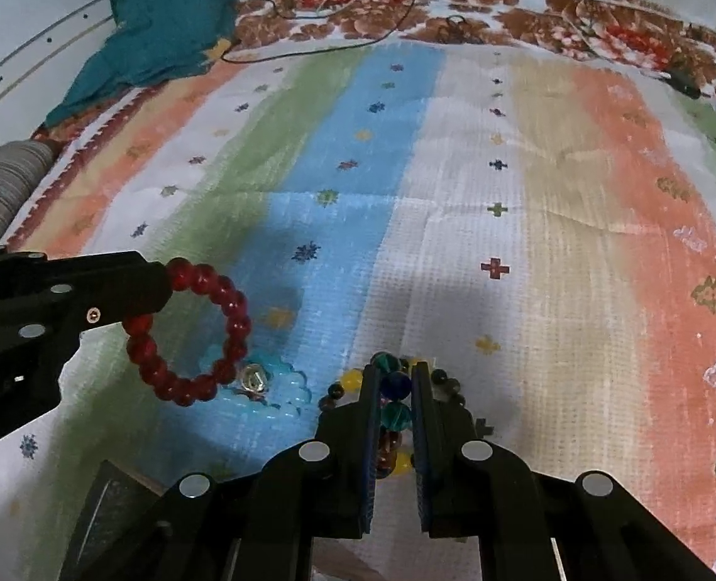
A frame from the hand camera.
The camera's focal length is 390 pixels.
Pixel (438, 6) has a depth from the camera of sixty-two centimetres.
The real-world distance between pixel (438, 6) and pixel (628, 280) is approximately seventy centimetres.
Measured from the camera, pixel (628, 280) is twenty-three centimetres away.
